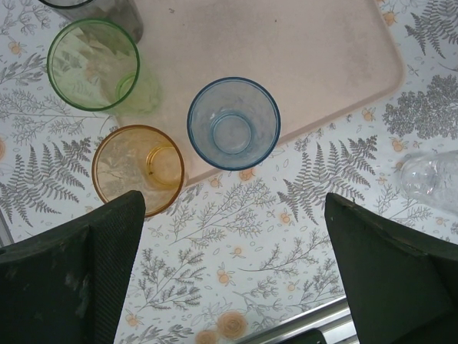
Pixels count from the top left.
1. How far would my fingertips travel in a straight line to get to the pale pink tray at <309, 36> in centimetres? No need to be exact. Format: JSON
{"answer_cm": 33}
